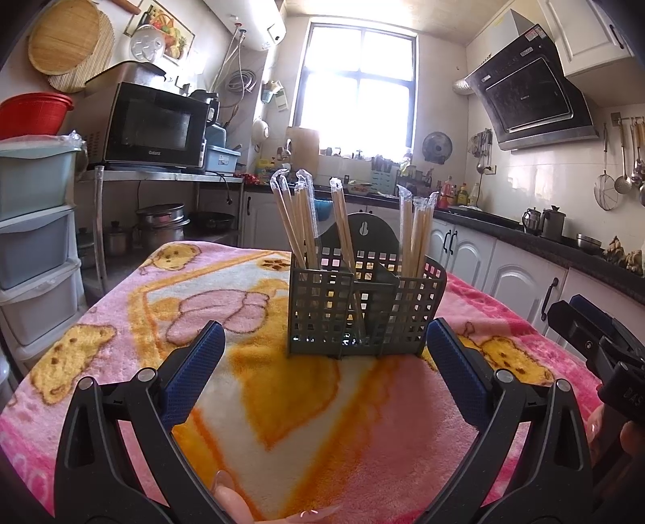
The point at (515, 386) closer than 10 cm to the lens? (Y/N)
Y
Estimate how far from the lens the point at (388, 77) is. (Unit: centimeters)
191.5 cm
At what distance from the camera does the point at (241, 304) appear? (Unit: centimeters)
36.2 cm
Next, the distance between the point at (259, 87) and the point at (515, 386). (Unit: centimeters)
219.6 cm
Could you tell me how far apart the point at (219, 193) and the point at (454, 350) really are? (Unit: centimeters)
178.7 cm
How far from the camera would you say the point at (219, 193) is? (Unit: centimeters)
161.6 cm
